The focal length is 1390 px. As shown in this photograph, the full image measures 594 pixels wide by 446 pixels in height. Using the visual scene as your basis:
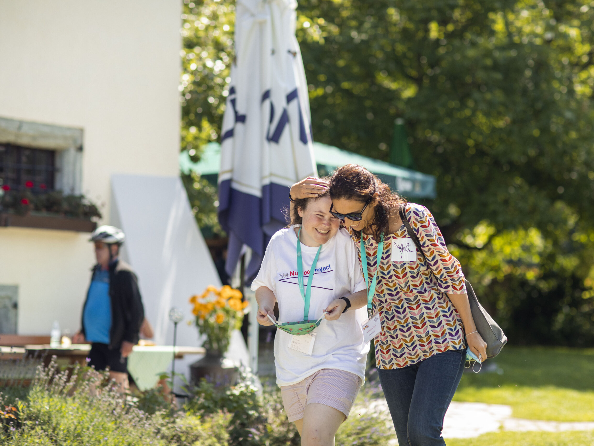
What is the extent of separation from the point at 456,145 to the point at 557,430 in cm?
1340

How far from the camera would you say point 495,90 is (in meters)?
22.3

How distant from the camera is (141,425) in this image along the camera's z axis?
8401 mm

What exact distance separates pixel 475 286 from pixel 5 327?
24282mm

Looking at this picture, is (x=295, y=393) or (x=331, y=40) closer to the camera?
(x=295, y=393)

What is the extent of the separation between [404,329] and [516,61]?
16826 mm

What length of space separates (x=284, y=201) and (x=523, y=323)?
24.2 metres

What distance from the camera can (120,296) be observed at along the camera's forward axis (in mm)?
10436

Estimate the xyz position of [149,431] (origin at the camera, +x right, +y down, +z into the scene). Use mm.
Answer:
(-870, 1230, 8228)

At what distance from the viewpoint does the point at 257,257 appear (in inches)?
449

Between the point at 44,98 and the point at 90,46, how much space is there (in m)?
0.97

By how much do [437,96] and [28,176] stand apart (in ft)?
39.4

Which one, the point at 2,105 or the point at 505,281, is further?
the point at 505,281

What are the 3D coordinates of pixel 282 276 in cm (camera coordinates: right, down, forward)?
(-7, 25, 666)

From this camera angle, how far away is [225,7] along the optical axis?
64.8 feet

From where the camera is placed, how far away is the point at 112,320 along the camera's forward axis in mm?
10351

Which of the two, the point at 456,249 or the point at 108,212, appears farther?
the point at 456,249

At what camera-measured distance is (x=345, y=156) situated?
1720 centimetres

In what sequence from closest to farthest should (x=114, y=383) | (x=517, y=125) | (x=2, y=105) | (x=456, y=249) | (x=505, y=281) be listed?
1. (x=114, y=383)
2. (x=2, y=105)
3. (x=517, y=125)
4. (x=456, y=249)
5. (x=505, y=281)

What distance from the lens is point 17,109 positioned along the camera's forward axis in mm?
12762

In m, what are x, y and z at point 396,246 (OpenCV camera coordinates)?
(0.46, 0.11, 6.50)

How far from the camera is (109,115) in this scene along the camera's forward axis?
1400cm

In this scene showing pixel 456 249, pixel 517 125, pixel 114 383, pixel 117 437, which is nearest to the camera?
pixel 117 437
